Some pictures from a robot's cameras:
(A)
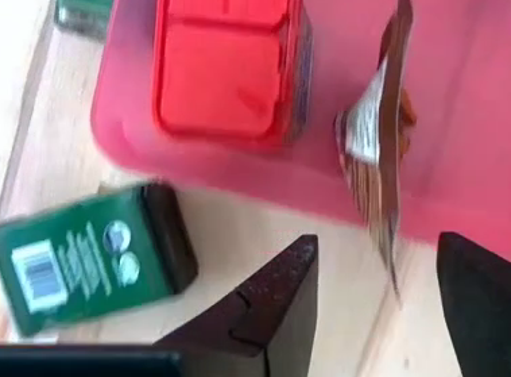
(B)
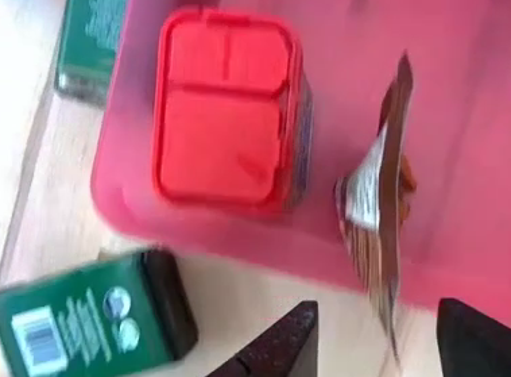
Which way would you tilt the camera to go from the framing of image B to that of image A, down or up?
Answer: Down.
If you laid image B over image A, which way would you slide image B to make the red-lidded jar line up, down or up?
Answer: Up.
